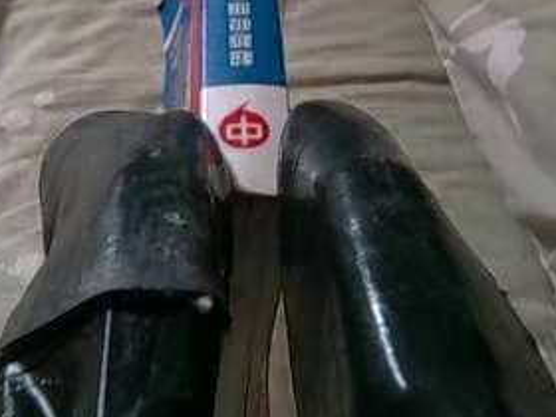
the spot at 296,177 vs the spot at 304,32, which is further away The spot at 304,32.
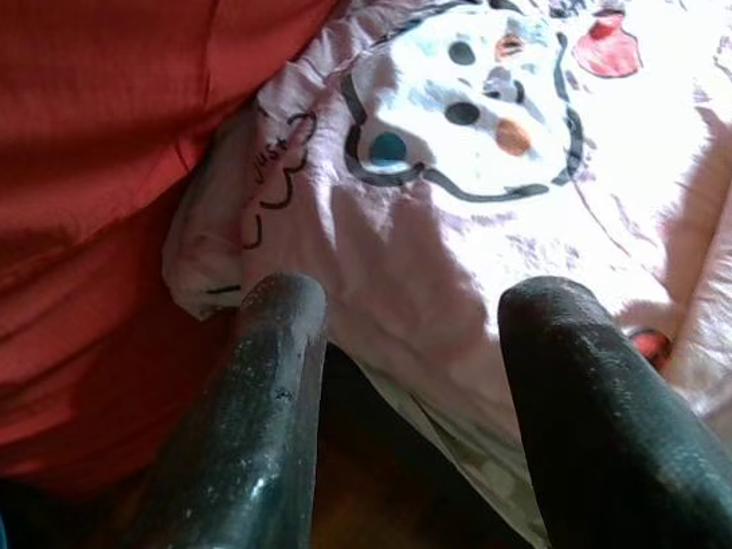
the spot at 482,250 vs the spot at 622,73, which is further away The spot at 622,73.
